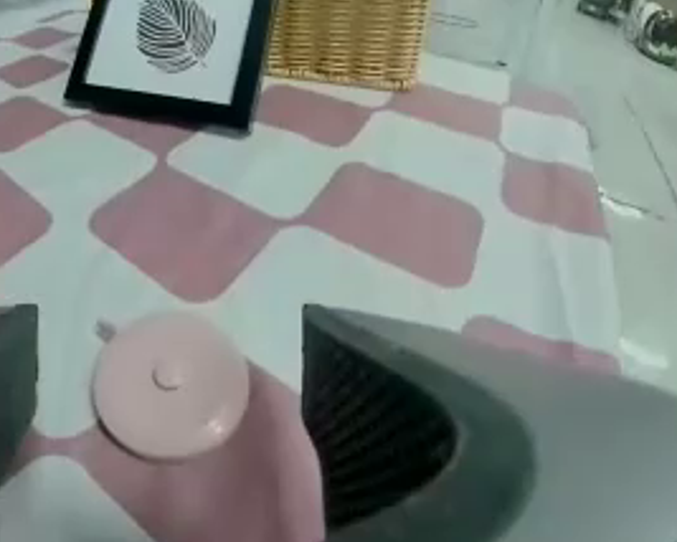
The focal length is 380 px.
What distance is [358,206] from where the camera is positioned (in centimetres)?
20.9

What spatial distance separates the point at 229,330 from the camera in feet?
0.495

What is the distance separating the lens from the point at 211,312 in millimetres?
154

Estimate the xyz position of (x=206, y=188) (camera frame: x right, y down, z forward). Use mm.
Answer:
(-68, -42, 195)

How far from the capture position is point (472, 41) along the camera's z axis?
227.0 centimetres

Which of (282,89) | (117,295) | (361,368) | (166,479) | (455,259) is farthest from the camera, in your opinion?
(282,89)

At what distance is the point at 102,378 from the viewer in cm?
11.6

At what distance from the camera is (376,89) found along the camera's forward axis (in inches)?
11.59

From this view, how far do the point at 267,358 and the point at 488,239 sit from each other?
12.6 cm

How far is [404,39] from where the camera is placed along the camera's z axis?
0.869 ft

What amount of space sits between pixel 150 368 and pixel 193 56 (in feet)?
0.661

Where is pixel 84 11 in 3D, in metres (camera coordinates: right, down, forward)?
(-0.334, -0.354, 0.363)

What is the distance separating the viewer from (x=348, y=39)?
0.866 ft

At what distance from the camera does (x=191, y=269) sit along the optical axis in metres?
0.163

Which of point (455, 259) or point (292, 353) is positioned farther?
point (455, 259)

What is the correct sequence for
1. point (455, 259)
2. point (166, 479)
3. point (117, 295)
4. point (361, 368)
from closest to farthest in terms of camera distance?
point (361, 368)
point (166, 479)
point (117, 295)
point (455, 259)

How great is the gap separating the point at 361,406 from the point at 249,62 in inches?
8.39

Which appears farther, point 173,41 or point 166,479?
point 173,41

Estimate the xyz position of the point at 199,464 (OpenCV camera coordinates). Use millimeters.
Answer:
(-38, 64, 120)

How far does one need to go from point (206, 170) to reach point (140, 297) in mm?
89

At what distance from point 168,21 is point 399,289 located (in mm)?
227

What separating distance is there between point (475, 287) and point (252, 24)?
0.201 m
